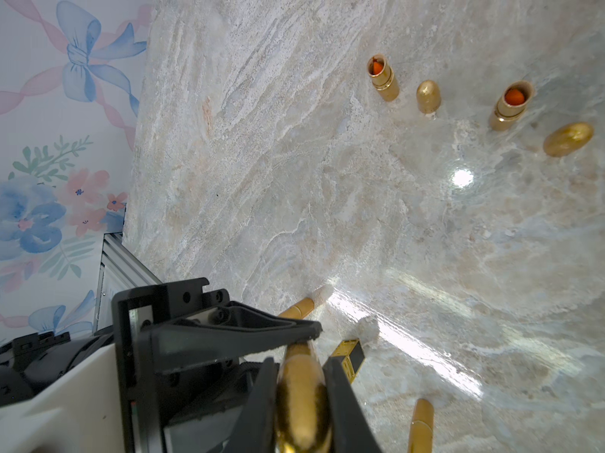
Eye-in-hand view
How far does the spot at pixel [127, 344] lie from the point of view of this shot? Give it in cm. Roughly is fine. -> 13 cm.
How far does the spot at pixel [364, 225] lie from the point of view of this shot? Give it in cm. Roughly is fine. -> 28 cm.
How far does the spot at pixel [314, 72] lie from the point of view of this shot? Give it in cm. Roughly is fine. -> 30 cm.
How far does the spot at pixel [518, 402] lie from the point of view of this shot? Give it in cm. Roughly is fine. -> 22 cm.
How far does the spot at pixel [397, 322] lie from the point of view of this shot? Give it in cm. Roughly is fine. -> 27 cm.
How far does the spot at pixel [334, 142] lie from the point of view of this shot? Give it in cm. Roughly is fine. -> 29 cm.
how far away is the spot at pixel [129, 124] from the camera in this shot
Give it in cm. Roughly is fine. -> 56 cm.
